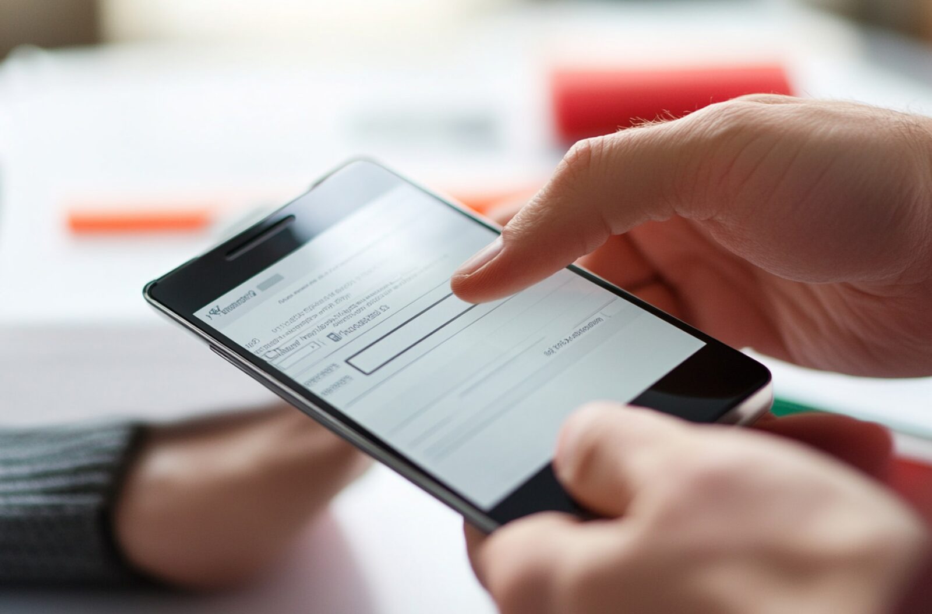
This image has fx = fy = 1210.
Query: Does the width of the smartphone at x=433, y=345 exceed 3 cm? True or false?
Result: true
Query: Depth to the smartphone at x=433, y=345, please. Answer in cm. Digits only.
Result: 29.0
